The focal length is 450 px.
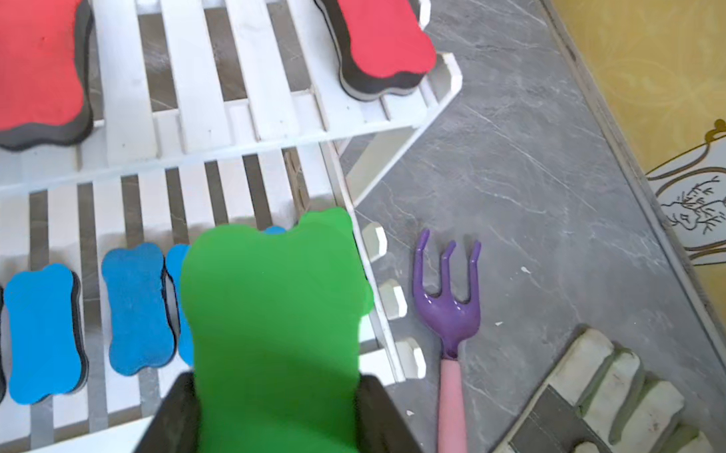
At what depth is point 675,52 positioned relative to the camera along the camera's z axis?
0.625 meters

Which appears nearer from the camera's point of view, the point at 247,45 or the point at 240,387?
the point at 240,387

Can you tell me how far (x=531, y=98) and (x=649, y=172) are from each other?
0.634 ft

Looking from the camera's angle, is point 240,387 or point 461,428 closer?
point 240,387

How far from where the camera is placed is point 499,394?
0.498 metres

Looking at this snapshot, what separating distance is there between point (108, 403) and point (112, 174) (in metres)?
0.163

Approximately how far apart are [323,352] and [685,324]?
0.613 metres

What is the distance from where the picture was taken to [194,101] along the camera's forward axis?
0.587 feet

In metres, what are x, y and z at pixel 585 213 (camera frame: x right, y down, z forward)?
(0.252, -0.022, 0.597)

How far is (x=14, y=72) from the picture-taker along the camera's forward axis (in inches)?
5.32

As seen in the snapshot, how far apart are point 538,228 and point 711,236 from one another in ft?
0.750

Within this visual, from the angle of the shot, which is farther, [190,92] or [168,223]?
[168,223]

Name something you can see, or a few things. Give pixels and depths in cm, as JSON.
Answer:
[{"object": "white shelf", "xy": [180, 56], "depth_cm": 18.2}]

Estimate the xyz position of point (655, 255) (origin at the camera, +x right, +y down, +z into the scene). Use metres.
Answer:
(0.326, 0.023, 0.608)

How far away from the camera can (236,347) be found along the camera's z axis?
8.7 cm

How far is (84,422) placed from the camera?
0.844 ft

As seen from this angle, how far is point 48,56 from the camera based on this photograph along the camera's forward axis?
140 mm

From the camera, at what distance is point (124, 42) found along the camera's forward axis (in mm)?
174
